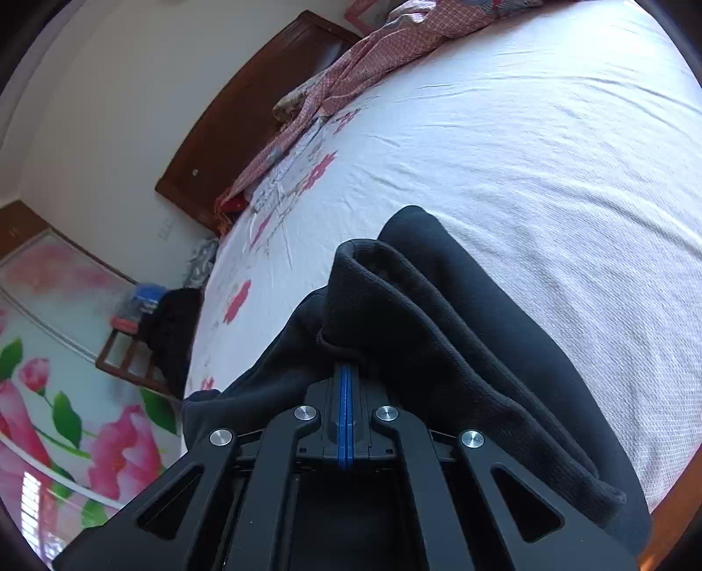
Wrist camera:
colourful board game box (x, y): Not in the image.
shallower of the surface at (266, 235) and the surface at (319, 106): surface at (266, 235)
camera range to the surface at (147, 386) (millimeters): 930
